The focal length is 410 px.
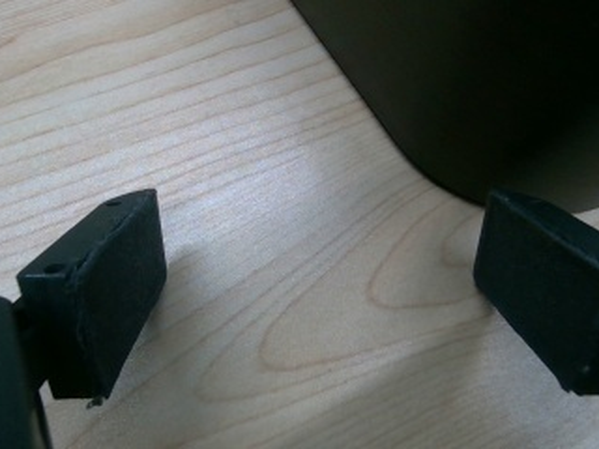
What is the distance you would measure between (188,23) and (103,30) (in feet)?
0.092

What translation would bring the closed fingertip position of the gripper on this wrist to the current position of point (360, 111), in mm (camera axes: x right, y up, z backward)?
(15, 29, -14)

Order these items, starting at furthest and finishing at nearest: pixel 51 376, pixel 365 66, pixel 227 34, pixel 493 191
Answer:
pixel 227 34 → pixel 365 66 → pixel 493 191 → pixel 51 376

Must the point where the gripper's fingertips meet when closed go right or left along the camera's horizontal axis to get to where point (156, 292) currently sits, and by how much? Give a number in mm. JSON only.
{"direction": "left", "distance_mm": 35}

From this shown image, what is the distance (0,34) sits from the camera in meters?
0.132

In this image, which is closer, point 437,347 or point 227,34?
point 437,347

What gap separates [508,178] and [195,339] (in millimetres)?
82

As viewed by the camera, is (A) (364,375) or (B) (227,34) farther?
(B) (227,34)

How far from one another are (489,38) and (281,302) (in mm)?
69

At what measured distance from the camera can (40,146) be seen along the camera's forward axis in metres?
0.114

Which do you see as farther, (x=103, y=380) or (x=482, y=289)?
(x=482, y=289)

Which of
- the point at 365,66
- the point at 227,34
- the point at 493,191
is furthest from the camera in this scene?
the point at 227,34

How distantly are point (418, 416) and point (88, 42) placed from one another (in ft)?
0.478

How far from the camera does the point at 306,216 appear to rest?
0.107 metres

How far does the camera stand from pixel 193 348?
0.092 metres

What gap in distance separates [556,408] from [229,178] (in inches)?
3.74

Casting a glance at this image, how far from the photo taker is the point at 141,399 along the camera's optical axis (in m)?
0.088

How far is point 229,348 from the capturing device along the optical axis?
0.093m

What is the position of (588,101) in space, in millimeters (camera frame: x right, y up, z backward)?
(50, 21, -71)

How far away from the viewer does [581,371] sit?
0.203 feet

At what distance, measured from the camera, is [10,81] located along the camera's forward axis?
12.4cm

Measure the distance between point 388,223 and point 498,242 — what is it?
3.0cm

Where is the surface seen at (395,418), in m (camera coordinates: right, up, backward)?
(0.021, -0.042, -0.087)

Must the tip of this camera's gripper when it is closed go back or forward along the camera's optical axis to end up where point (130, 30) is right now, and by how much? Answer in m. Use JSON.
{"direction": "forward", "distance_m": 0.027}

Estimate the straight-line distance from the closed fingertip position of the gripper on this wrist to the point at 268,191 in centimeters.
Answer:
1.3

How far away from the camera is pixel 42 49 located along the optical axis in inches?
5.12

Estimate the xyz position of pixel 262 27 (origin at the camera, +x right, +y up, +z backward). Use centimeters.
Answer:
(-1.2, 6.6, -13.6)
